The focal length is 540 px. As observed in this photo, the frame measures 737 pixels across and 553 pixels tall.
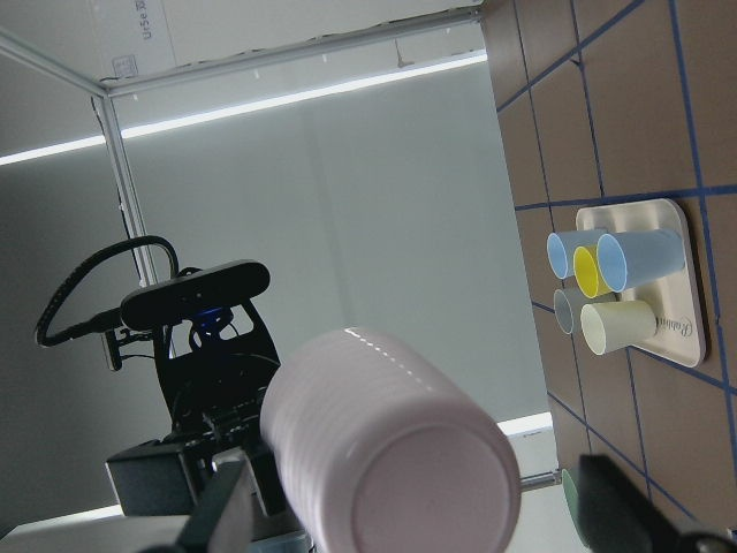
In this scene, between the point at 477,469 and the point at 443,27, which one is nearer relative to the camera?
the point at 477,469

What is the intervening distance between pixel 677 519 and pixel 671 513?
0.060ft

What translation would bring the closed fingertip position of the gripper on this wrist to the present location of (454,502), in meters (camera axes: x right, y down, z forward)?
(0.017, 0.020, 0.024)

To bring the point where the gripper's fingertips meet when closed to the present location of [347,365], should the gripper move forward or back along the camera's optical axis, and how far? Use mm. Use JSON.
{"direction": "forward", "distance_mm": 49}

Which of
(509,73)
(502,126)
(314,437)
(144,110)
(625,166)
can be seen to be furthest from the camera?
(144,110)

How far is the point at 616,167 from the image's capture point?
0.79 m

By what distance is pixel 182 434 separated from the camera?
259mm

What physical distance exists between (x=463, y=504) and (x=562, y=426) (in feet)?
4.04

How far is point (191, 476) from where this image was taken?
21.4cm

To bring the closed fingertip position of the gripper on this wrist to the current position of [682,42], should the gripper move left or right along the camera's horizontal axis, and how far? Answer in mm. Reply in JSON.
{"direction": "right", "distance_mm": 332}

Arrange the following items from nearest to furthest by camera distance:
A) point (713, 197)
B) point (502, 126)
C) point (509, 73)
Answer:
point (713, 197), point (509, 73), point (502, 126)

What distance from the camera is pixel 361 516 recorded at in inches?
6.68

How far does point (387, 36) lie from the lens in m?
1.31

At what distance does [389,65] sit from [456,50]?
0.20 meters

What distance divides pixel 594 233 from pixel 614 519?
0.79 metres

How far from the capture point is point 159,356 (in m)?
0.31

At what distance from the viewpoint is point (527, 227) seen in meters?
1.24

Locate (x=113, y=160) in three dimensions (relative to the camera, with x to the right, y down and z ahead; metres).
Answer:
(-0.623, -0.280, 1.295)

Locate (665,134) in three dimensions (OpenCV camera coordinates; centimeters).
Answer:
(36.1, -17.5, 65.6)

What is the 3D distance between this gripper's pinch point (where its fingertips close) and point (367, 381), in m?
0.04

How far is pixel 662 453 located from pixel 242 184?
1.27 meters

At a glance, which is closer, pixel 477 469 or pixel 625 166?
pixel 477 469

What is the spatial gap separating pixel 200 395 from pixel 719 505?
73.5cm

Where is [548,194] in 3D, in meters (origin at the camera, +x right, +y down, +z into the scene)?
(0.357, -0.166, 1.077)

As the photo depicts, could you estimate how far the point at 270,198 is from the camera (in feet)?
5.29

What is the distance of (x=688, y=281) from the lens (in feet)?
2.19

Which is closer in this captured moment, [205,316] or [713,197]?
[205,316]
